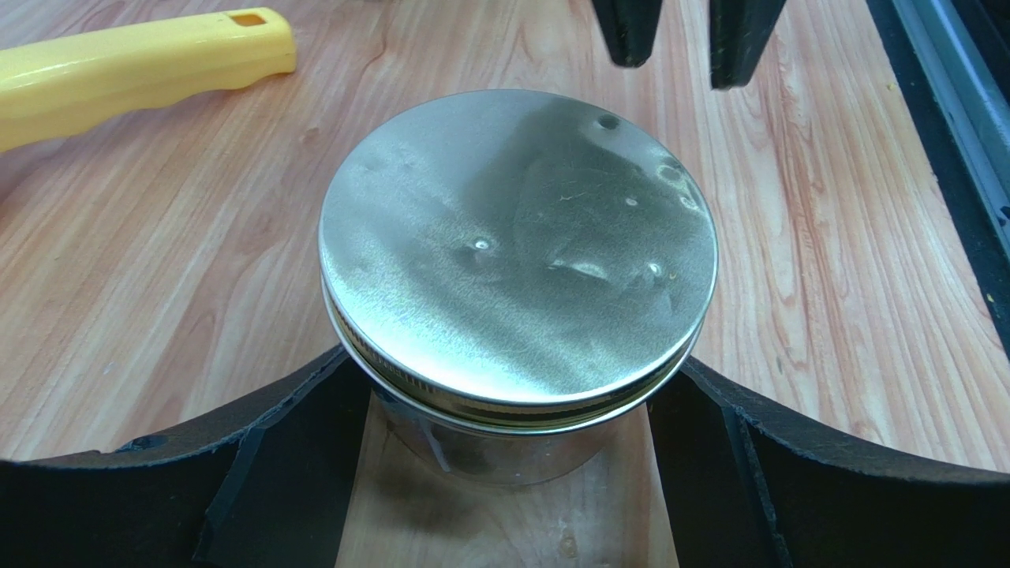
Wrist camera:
Is the yellow plastic handle nearer the camera than the silvery metal screw lid, or is it the reverse? Answer in a sentence.
Weighing the yellow plastic handle against the silvery metal screw lid for camera distance, the nearer is the silvery metal screw lid.

Could a parallel gripper set to 1 inch close around the silvery metal screw lid? (Y/N)
N

Can you estimate how far the silvery metal screw lid located at 521,257 is from the yellow plastic handle located at 82,77? Answer in a sentence.
The silvery metal screw lid located at 521,257 lies at a distance from the yellow plastic handle located at 82,77 of about 7 inches.

